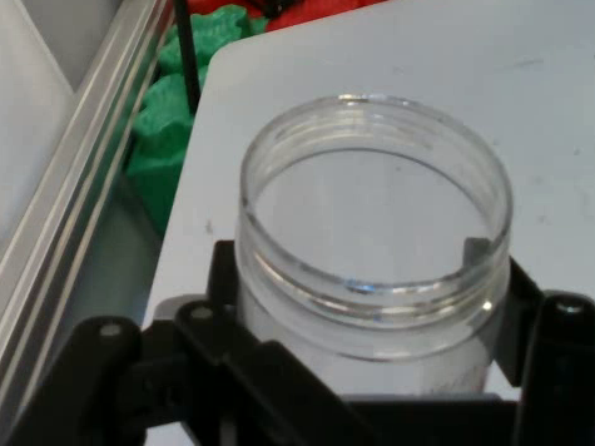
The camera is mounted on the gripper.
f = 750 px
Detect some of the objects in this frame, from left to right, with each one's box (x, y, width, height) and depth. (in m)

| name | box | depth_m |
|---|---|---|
| green plastic block | [127, 144, 58, 90] | 0.860 |
| green plastic block | [133, 68, 74, 89] | 0.846 |
| green plastic block | [158, 24, 86, 50] | 0.963 |
| green plastic block | [165, 4, 86, 39] | 0.999 |
| green plastic block | [251, 16, 18, 19] | 0.996 |

